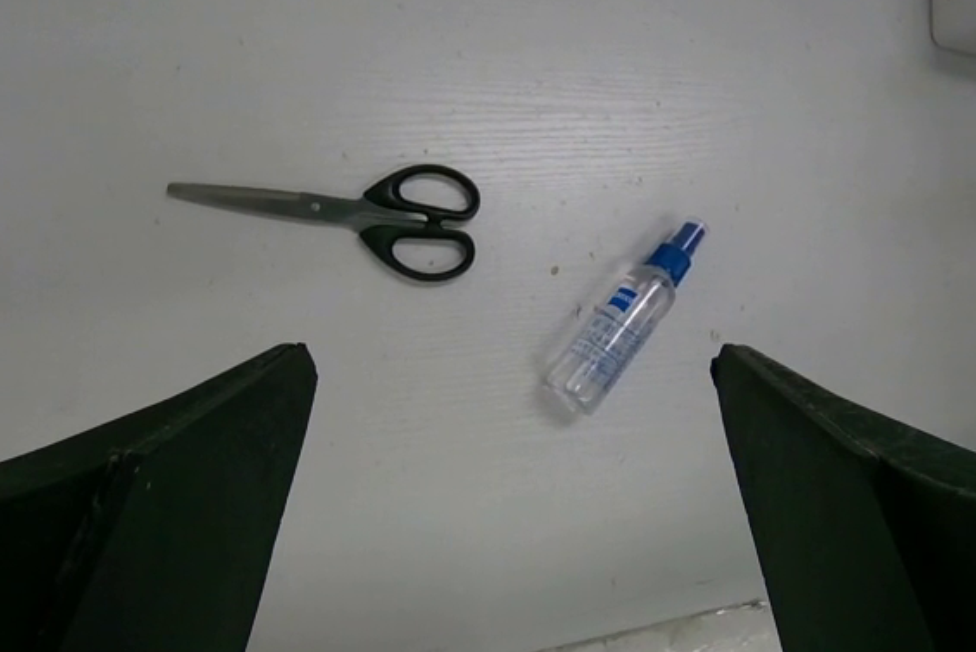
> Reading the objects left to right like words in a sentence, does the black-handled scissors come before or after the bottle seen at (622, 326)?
before
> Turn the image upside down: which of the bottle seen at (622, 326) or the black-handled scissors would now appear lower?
the black-handled scissors
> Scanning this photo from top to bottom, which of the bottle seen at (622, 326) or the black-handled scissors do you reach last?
the bottle
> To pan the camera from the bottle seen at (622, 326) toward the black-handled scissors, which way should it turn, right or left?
left
